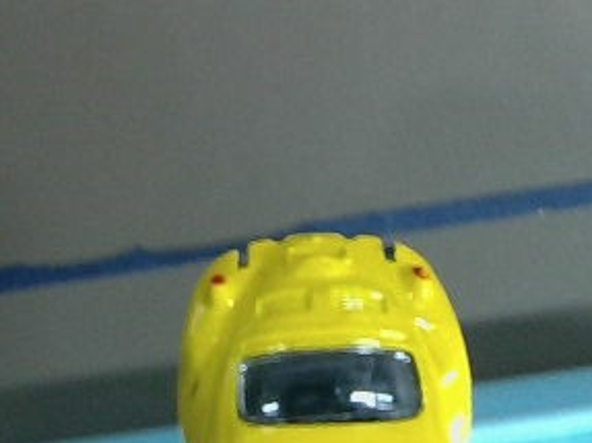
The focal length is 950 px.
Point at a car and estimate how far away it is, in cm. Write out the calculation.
Pixel: (322, 357)
Edge pixels: (180, 413), (471, 413)
Span in pixels = 471 - 180 = 291 px
Real span ≈ 4.2 cm
Depth = focal length · real span / span in pixels = 950 · 4.2 / 291 = 13.7 cm
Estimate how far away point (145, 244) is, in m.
0.36
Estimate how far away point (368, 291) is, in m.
0.14
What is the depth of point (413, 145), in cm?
36.3
